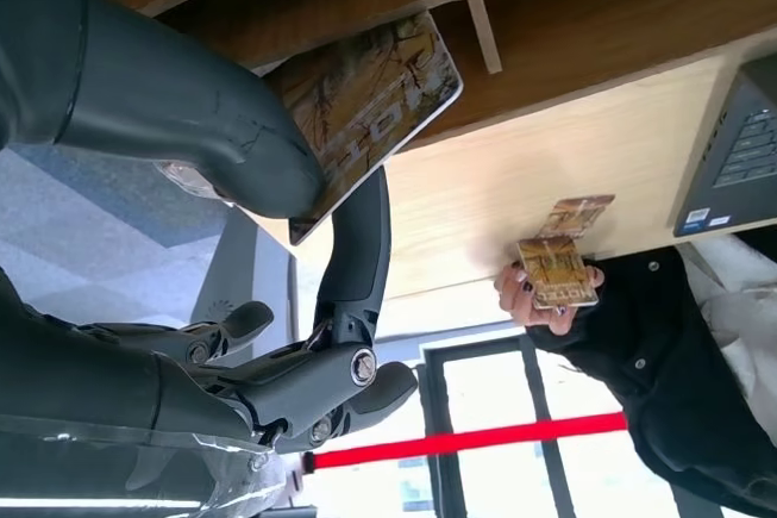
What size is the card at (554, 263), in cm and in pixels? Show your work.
Actual span ~ 7.3 cm
Edges: (547, 237), (567, 305)
Span in the image = sqrt((567 - 547)**2 + (305 - 237)**2) = 71 px
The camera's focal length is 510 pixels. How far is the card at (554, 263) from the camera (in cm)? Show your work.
Depth = focal length * actual span / span in the image = 510 * 7.3 / 71 = 52.4 cm
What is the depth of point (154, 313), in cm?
273.9
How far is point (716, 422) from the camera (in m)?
0.633
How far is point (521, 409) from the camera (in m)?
3.238
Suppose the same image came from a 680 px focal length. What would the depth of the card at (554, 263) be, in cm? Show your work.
Depth = focal length * actual span / span in the image = 680 * 7.3 / 71 = 69.9 cm
